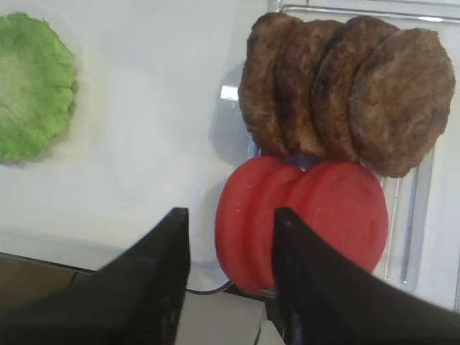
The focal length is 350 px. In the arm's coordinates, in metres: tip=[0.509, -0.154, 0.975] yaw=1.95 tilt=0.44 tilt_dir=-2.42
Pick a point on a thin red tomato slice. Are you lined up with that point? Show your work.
Thin red tomato slice: pixel (246, 177)
Where the gripper would land: (252, 209)
Offset right in the picture ≈ -0.002 m
Offset up in the picture ≈ 0.018 m
Picture right, in the arm's axes = (cos(yaw), sin(yaw)) = (cos(1.95), sin(1.95)) = (-0.370, 0.929)
Picture up, in the arm's axes = (-sin(yaw), cos(yaw)) = (-0.929, -0.370)
Move = offset right × picture right + offset up × picture up = -0.002 × (-0.370, 0.929) + 0.018 × (-0.929, -0.370) = (-0.016, -0.009) m
New position = tip + move = (0.509, -0.154) + (-0.016, -0.009) = (0.493, -0.163) m
Length of the move = √((-0.016)² + (-0.009)²) = 0.018 m
Lined up (within 0.02 m)? 0.018 < 0.02, so yes
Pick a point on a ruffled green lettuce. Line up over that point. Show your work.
Ruffled green lettuce: pixel (37, 65)
Where the gripper would land: (252, 209)
Offset right in the picture ≈ -0.171 m
Offset up in the picture ≈ 0.105 m
Picture right, in the arm's axes = (cos(yaw), sin(yaw)) = (cos(1.95), sin(1.95)) = (-0.370, 0.929)
Picture up, in the arm's axes = (-sin(yaw), cos(yaw)) = (-0.929, -0.370)
Move = offset right × picture right + offset up × picture up = -0.171 × (-0.370, 0.929) + 0.105 × (-0.929, -0.370) = (-0.034, -0.198) m
New position = tip + move = (0.509, -0.154) + (-0.034, -0.198) = (0.475, -0.352) m
Length of the move = √((-0.034)² + (-0.198)²) = 0.201 m
Lined up before the move (within 0.02 m)? 0.201 ≥ 0.02, so no
